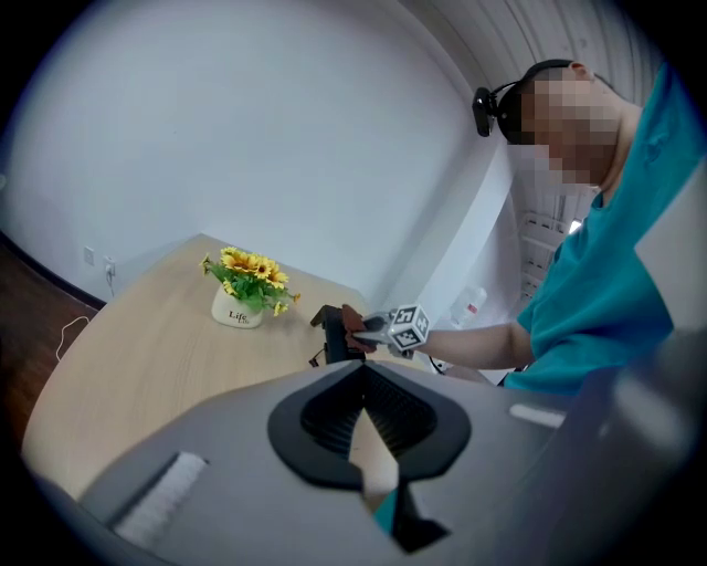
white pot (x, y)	<238, 313>
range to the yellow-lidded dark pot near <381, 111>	Not in the image.
